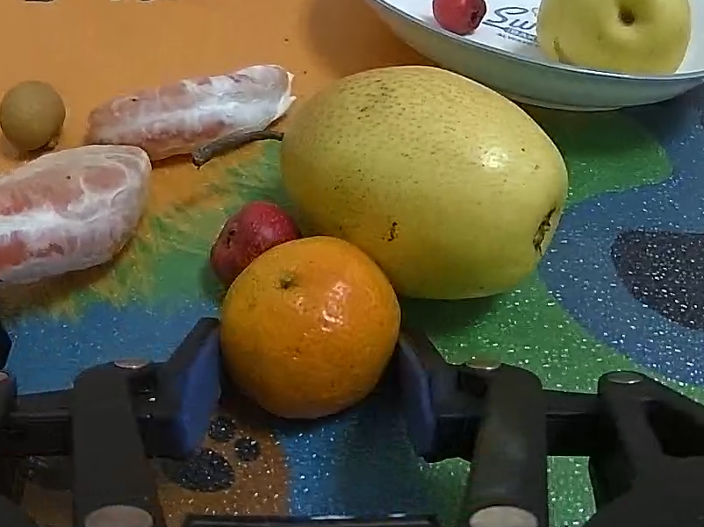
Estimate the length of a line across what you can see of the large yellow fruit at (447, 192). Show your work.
True span ~ 7.1 cm
Endpoints: (311, 100), (540, 255)
Span in the image = sqrt((540 - 311)**2 + (255 - 100)**2) = 277 px
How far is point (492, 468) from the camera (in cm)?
6.9
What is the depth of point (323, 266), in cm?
13.3
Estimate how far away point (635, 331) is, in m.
0.172
